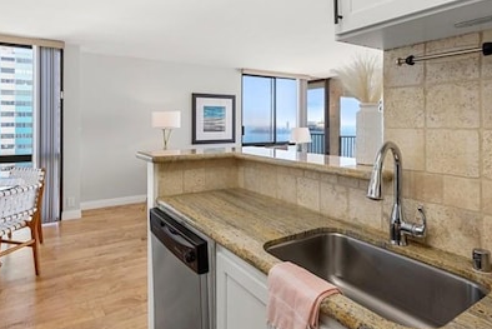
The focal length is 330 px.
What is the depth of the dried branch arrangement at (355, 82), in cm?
145.1
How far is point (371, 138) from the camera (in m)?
1.439
